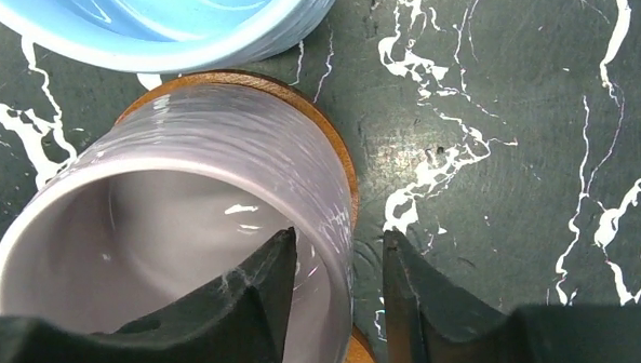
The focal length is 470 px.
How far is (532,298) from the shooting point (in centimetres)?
23.6

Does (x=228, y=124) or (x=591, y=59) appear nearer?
(x=228, y=124)

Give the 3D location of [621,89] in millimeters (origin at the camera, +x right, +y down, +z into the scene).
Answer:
(135, -42, 199)

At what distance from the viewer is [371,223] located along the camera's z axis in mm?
220

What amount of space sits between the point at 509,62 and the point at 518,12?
20 mm

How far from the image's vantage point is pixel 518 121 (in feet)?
0.67

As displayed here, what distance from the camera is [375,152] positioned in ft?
0.68

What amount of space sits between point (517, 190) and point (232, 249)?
0.13 m

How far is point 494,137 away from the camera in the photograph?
206mm

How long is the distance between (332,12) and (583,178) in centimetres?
14.0

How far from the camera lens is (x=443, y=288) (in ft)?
0.30

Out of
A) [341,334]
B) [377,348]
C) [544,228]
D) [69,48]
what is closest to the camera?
[69,48]

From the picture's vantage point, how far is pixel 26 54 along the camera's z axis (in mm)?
193

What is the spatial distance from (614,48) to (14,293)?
0.23 m

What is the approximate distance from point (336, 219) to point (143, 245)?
0.318ft

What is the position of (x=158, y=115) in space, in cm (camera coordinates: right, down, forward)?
(-4.7, -1.9, 14.0)

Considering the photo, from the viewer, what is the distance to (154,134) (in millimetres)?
122

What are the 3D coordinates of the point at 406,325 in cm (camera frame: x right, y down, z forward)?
(1.7, 2.9, 9.3)

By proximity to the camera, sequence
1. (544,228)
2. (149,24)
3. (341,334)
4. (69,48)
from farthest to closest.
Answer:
(544,228), (149,24), (341,334), (69,48)

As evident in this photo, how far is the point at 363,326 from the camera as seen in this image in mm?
233

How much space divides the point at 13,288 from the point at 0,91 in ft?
0.37

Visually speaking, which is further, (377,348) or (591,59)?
(377,348)

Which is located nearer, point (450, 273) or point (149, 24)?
point (149, 24)
